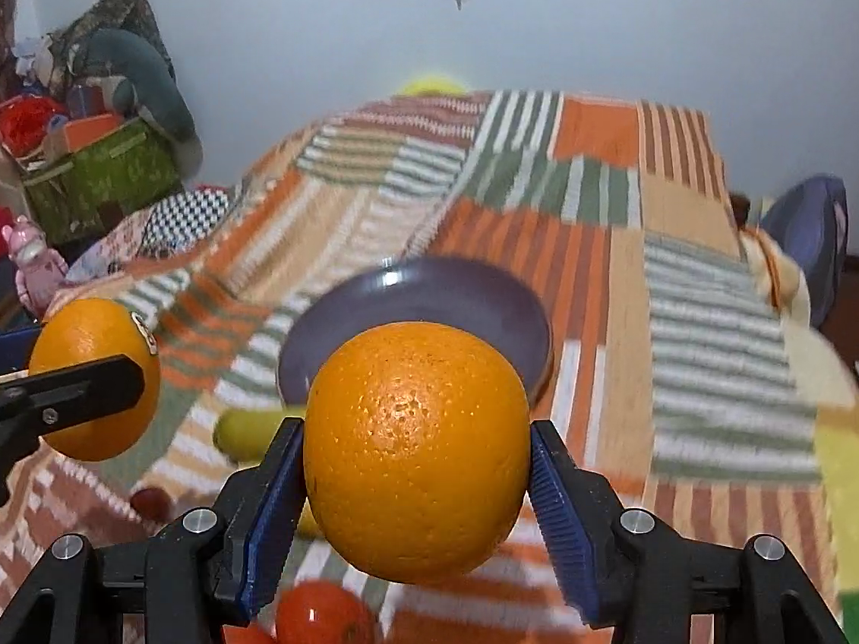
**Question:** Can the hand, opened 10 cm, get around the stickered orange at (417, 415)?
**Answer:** Yep.

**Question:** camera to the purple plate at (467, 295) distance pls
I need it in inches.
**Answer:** Around 14.3 in.

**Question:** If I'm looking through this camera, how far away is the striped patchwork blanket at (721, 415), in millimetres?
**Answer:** About 249 mm from the camera.

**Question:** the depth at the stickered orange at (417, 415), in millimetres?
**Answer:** Somewhere near 97 mm.

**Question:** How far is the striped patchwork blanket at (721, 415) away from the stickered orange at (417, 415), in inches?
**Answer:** Roughly 9.9 in.

